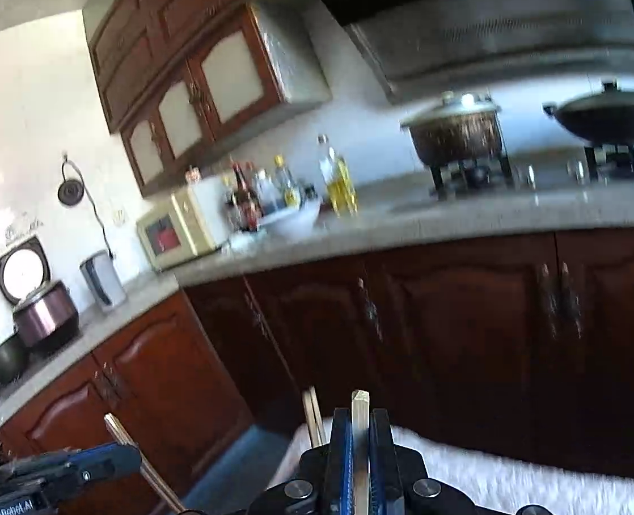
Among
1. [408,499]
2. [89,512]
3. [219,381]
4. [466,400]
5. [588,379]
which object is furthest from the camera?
[219,381]

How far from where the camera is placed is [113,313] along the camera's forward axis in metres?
1.072

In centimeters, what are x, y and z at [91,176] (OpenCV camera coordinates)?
(-112.0, -46.5, 146.0)

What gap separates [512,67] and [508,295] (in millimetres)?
718

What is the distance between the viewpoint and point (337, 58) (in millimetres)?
1153

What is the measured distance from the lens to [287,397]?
1.144 m

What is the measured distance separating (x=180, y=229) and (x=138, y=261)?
1.381 feet

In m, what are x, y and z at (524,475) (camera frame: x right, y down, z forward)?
(0.229, 0.231, 0.279)

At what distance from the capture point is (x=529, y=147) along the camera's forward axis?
898 mm

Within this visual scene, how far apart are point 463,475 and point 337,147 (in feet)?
3.888

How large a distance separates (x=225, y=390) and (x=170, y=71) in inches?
52.58

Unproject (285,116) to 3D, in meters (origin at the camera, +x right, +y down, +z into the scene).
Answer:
(-0.128, -0.545, 1.266)

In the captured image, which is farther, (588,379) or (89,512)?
(89,512)

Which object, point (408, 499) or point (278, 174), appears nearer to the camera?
point (408, 499)

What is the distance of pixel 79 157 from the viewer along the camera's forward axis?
4.631 ft

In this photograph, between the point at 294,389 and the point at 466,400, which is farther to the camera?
the point at 294,389

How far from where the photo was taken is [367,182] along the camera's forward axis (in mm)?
1278

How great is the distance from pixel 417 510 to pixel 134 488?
1.353 metres

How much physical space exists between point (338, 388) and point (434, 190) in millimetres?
618

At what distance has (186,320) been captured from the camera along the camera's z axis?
48.04 inches

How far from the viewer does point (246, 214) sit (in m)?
1.278

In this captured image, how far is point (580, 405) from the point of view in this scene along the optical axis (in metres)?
0.539

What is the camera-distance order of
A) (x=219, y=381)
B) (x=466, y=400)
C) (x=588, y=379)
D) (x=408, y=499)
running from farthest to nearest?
(x=219, y=381) → (x=466, y=400) → (x=588, y=379) → (x=408, y=499)
